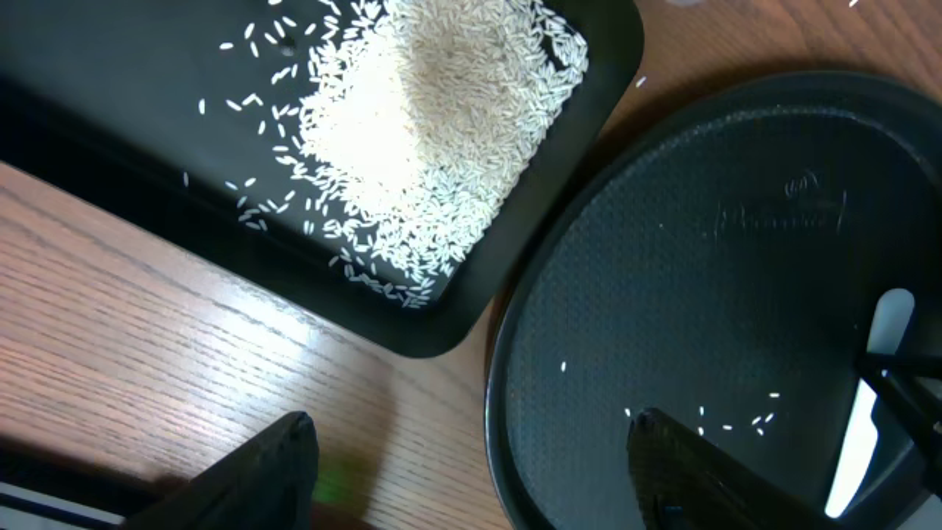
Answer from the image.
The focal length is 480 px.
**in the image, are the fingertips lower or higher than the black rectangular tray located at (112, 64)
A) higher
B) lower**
B)

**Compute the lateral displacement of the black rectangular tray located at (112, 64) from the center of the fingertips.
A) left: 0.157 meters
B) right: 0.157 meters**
A)

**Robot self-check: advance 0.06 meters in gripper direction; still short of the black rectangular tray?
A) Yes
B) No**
A)

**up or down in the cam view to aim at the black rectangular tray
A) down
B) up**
B)

